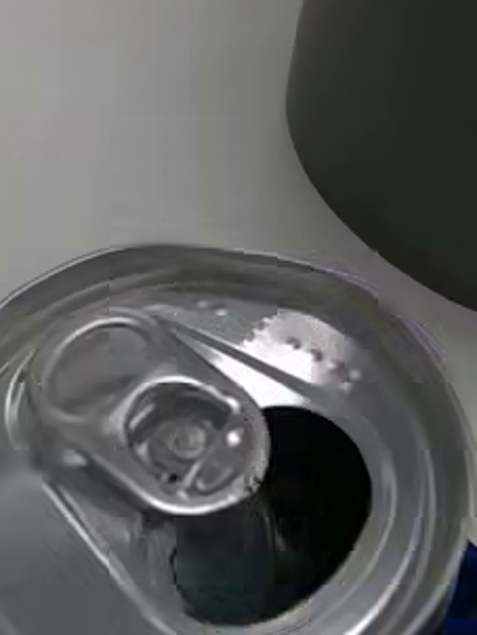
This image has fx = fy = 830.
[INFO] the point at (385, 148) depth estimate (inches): 8.5
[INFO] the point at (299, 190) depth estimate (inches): 9.8
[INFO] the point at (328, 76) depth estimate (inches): 8.8
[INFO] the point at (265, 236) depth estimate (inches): 9.3
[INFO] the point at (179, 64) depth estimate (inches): 10.7
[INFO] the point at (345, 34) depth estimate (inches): 8.3
